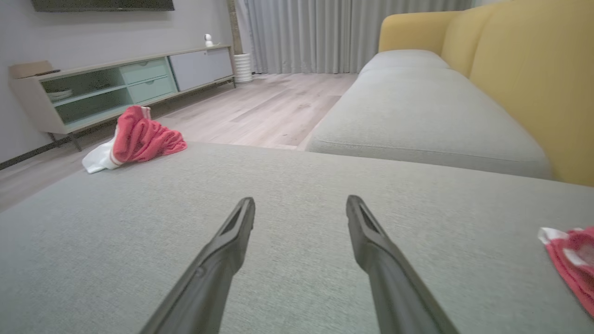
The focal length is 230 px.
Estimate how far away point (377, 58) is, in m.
1.860
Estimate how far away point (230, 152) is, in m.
0.480
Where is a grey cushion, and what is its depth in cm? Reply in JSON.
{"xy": [104, 237], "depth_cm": 28.3}
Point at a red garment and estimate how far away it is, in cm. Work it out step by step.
Position in the image: (147, 140)
Endpoints: (135, 105), (150, 158)
Size in pixels = sqrt((150 - 135)^2 + (158 - 105)^2) = 55 px
True size: about 11.1 cm
Depth = focal length * true size / size in pixels = 230 * 11.1 / 55 = 46.4 cm
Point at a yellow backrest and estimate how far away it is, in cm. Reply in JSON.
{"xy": [532, 66], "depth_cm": 63.3}
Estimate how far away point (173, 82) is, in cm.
215.9
